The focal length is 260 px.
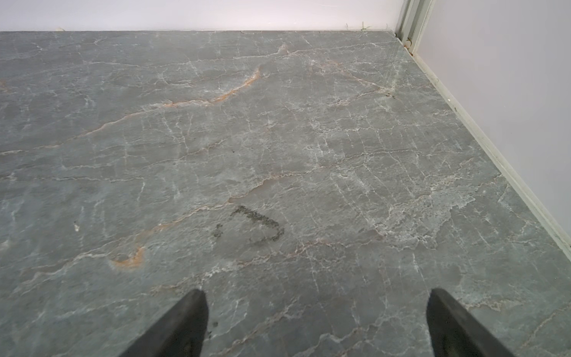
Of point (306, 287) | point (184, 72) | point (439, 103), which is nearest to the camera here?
point (306, 287)

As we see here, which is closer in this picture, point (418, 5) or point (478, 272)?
point (478, 272)

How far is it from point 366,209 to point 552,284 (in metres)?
0.136

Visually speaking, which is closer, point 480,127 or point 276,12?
point 480,127

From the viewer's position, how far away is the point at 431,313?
0.300 ft

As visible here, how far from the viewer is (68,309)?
0.169 m

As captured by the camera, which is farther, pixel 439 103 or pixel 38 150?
pixel 439 103

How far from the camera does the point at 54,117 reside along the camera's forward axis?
0.262 metres

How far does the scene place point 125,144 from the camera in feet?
0.794

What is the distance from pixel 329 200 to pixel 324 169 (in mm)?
30

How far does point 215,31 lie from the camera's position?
36.4 cm

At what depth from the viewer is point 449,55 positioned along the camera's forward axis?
1.094 ft

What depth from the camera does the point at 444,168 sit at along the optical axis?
0.224 meters

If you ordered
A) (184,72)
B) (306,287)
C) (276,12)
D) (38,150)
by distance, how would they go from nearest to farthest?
(306,287)
(38,150)
(184,72)
(276,12)

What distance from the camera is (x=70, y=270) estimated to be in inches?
7.17

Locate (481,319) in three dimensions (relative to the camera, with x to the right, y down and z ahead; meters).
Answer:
(0.124, 0.084, 0.156)

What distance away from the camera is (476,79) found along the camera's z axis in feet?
0.964

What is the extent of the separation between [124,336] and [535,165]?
0.362m

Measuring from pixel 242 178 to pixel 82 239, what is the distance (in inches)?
4.29

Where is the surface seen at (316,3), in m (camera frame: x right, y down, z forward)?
(0.050, -0.259, 0.384)

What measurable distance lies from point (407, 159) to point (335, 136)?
0.233 ft

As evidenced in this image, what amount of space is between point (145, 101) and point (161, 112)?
0.082 ft

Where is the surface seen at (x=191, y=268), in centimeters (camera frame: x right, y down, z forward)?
(-5.8, 5.4, 18.0)
